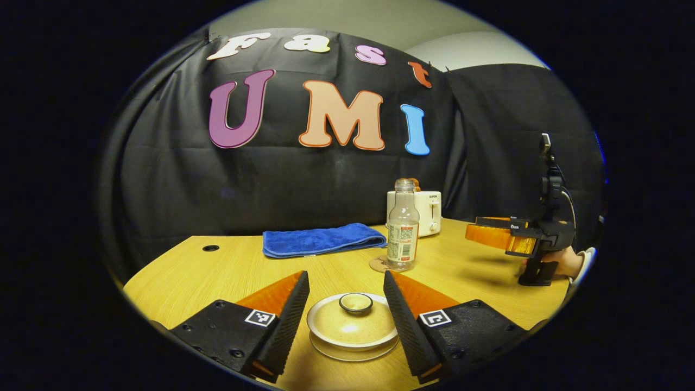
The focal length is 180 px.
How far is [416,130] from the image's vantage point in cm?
72.3

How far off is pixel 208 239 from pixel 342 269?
504mm

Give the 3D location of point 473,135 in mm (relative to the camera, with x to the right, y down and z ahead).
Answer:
(647, -368, 657)

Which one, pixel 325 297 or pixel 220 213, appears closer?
pixel 325 297

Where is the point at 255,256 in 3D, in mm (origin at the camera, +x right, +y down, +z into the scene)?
(-244, 175, 396)

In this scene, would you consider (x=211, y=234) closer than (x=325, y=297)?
No

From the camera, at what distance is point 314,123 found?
572 millimetres

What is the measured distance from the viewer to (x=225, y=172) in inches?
19.73

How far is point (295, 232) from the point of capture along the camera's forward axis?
1.813 ft

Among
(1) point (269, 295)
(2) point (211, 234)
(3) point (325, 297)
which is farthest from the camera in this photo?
(2) point (211, 234)

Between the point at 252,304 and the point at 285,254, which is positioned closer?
the point at 252,304

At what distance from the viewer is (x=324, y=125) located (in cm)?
58.6

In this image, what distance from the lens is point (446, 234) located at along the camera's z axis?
530 millimetres

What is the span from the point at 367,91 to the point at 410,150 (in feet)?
1.194

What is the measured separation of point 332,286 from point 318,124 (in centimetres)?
57.8

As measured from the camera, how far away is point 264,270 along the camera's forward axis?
32.3cm

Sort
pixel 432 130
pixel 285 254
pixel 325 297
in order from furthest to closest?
pixel 432 130 → pixel 285 254 → pixel 325 297

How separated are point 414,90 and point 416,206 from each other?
731mm

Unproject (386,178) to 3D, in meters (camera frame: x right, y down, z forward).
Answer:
(0.168, -0.095, 0.710)

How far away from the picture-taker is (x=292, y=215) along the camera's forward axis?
61.4 cm

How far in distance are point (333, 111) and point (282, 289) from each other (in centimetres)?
66.2

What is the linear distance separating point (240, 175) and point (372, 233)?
0.499 metres

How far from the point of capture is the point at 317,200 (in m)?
0.633
